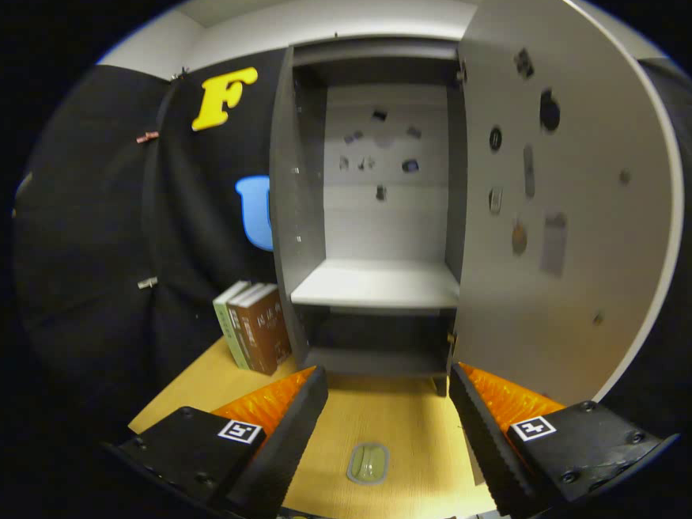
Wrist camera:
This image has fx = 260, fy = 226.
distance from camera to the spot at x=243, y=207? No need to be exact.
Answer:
Approx. 31 in
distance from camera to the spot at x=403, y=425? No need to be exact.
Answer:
Approx. 18 in
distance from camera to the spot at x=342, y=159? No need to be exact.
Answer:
Approx. 27 in
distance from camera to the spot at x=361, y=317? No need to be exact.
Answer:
Approx. 30 in
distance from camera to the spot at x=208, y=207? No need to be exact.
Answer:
Approx. 31 in
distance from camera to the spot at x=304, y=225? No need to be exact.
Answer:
Approx. 23 in
